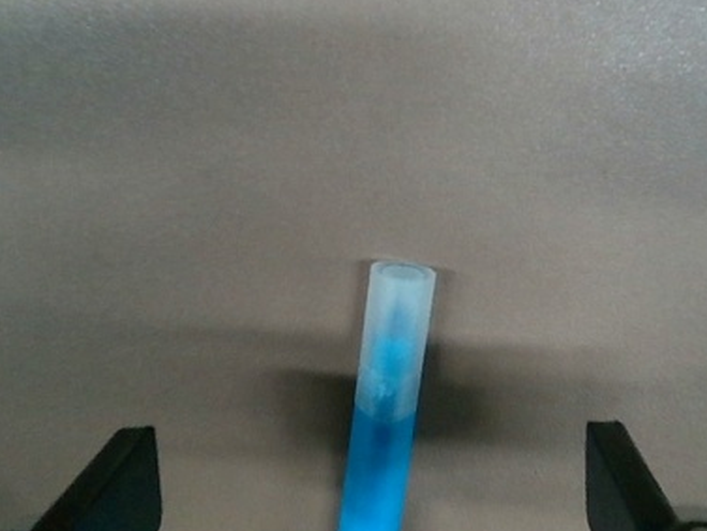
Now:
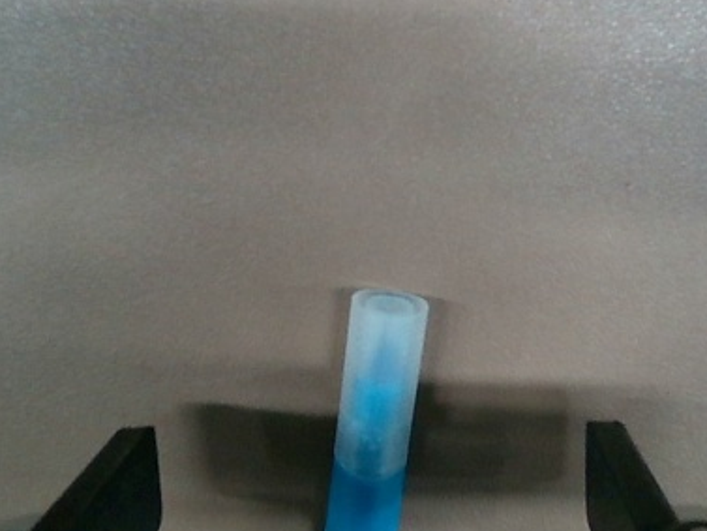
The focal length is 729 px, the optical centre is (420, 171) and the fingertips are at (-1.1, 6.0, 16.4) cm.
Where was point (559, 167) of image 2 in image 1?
[547, 157]
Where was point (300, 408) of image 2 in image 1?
[325, 361]
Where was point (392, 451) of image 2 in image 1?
[404, 397]
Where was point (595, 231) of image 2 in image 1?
[577, 211]
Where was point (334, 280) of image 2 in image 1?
[355, 253]
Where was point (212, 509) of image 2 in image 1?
[247, 447]
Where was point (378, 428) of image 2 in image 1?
[392, 378]
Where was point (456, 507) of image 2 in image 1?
[460, 450]
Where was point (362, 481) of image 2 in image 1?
[379, 423]
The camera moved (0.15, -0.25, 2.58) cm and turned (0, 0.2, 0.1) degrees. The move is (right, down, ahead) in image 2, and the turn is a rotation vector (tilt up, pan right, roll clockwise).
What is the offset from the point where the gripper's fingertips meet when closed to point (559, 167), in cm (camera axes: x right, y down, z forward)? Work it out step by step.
Same point in image 1: (547, 157)
Lens distortion: small
Corrected for the turn = (547, 157) rotated by (0, -0.2, -0.1) degrees = (544, 157)
Disparity in x = 544 - 559 = -15 px
Pixels from centre = 544 - 420 = 124 px
Depth = (focal length × move right - pixels from centre × move ahead) / disparity = (729 × 0.15 - 124 × 2.58) / (-15) = (109.35 - 319.92) / (-15) = -210.57 / (-15) = 14.0 cm
Right of the camera = (x - centre x) × depth / focal length = (559 - 420) × 14.0 / 729 = 2.7 cm
Down from the camera = (y - centre y) × depth / focal length = (167 - 171) × 14.0 / 729 = -0.1 cm
From the fingertips = (right, down, depth) - fingertips = (2.7, -0.1, 14.0) - (-1.1, 6.0, 16.4) = (3.8, -6.1, -2.4) cm
Between the fingers? no
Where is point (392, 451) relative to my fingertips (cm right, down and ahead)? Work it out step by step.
Same point in image 1: (404, 397)
Lens distortion: small
Corrected for the turn = (404, 397) rotated by (0, -0.2, -0.1) degrees = (402, 397)
Disparity in y = 397 - 451 = -54 px
Pixels from centre = 397 - 171 = 226 px
Depth = (focal length × move down - pixels from centre × move ahead) / disparity = (729 × (-0.25) - 226 × 2.58) / (-54) = (-182.25 - 583.08) / (-54) = -765.33 / (-54) = 14.2 cm
Right of the camera = (x - centre x) × depth / focal length = (392 - 420) × 14.2 / 729 = -0.5 cm
Down from the camera = (y - centre y) × depth / focal length = (451 - 171) × 14.2 / 729 = 5.5 cm
From the fingertips = (right, down, depth) - fingertips = (-0.5, 5.5, 14.2) - (-1.1, 6.0, 16.4) = (0.6, -0.5, -2.2) cm
Between the fingers? yes
